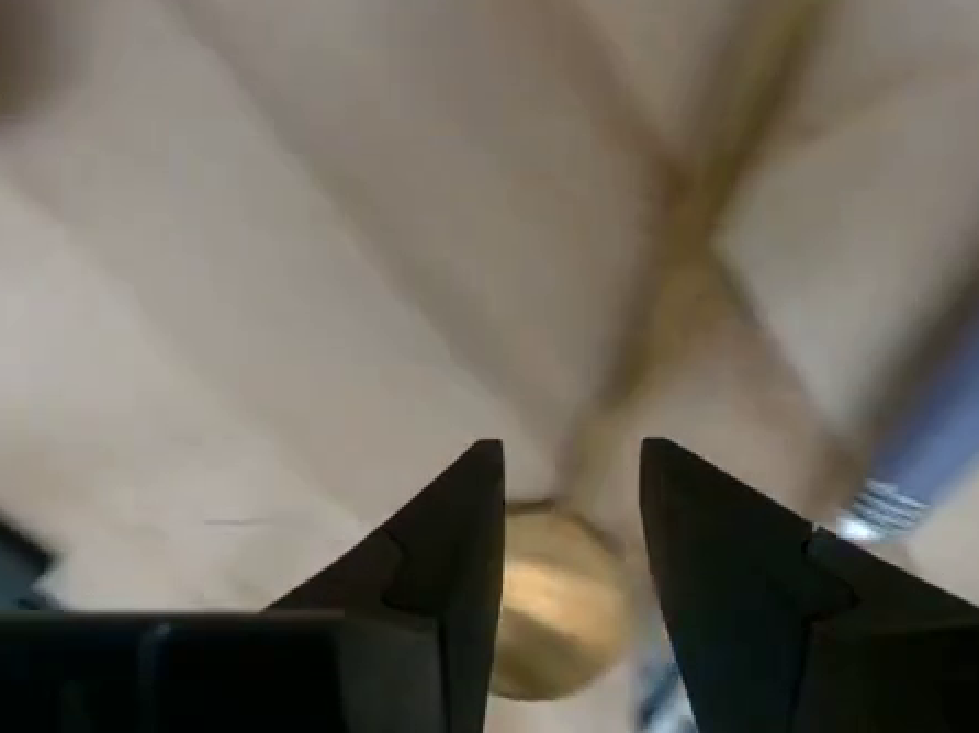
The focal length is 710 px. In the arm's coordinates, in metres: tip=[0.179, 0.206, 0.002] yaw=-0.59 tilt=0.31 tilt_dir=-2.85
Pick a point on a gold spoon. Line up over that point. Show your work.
Gold spoon: pixel (567, 602)
Where the gripper would land: (591, 416)
Offset right in the image ≈ -0.001 m
Offset up in the image ≈ -0.036 m
Image right, in the arm's axes = (cos(yaw), sin(yaw)) = (cos(-0.59), sin(-0.59)) = (0.831, -0.556)
Image up, in the arm's axes = (-sin(yaw), cos(yaw)) = (0.556, 0.831)
Move = offset right × image right + offset up × image up = -0.001 × (0.831, -0.556) + (-0.036) × (0.556, 0.831) = (-0.021, -0.029) m
Target = tip + move = (0.179, 0.206) + (-0.021, -0.029) = (0.158, 0.177) m
Length of the move = √((-0.021)² + (-0.029)²) = 0.036 m
Lined up to begin with (within 0.02 m)? 0.036 ≥ 0.02, so no
